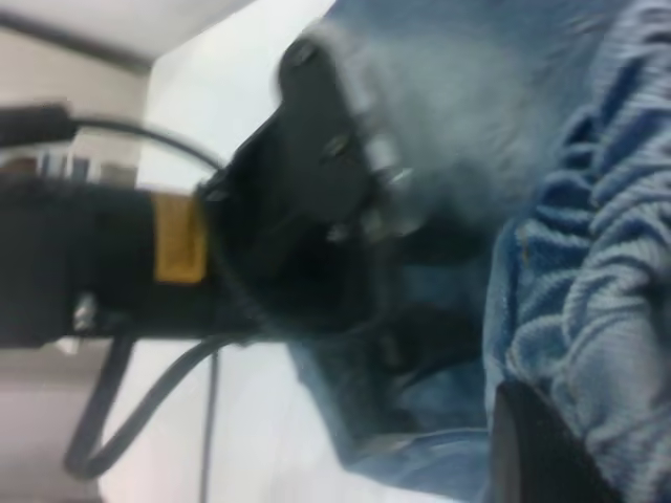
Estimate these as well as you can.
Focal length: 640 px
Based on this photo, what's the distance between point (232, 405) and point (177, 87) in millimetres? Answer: Approximately 440 mm.
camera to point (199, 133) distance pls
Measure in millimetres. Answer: Approximately 722 mm.
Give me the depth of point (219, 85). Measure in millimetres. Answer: Approximately 691 mm.
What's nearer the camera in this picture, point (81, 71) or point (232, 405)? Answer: Point (232, 405).
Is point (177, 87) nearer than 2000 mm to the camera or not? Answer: Yep.
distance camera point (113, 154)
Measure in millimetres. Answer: Approximately 989 mm.
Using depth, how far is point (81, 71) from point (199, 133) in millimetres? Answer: Approximately 360 mm.
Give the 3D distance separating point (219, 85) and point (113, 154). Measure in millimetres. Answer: Approximately 368 mm.
